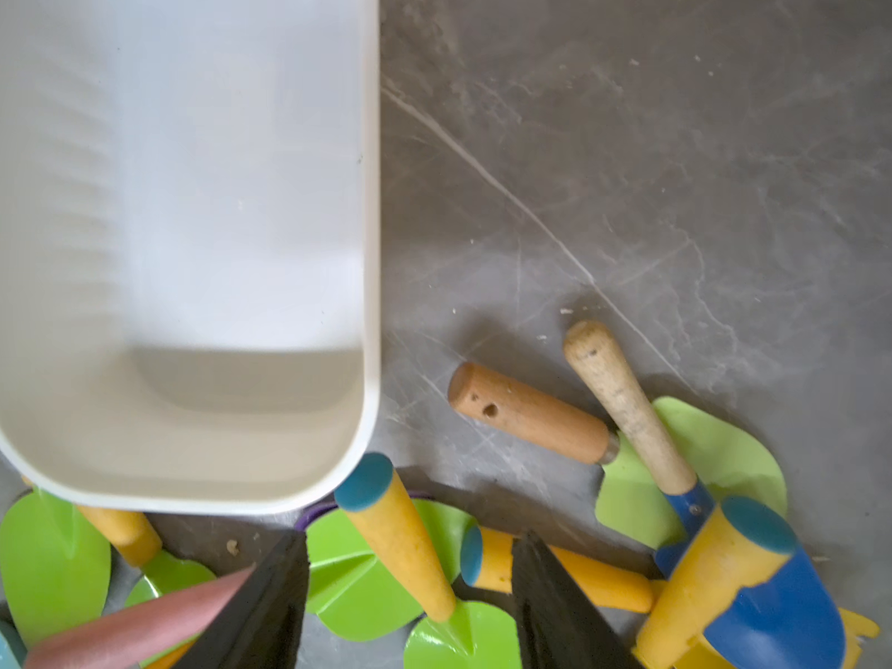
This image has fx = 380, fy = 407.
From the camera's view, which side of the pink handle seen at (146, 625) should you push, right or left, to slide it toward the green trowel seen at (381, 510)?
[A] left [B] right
A
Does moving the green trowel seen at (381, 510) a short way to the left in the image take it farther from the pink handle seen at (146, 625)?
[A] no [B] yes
A
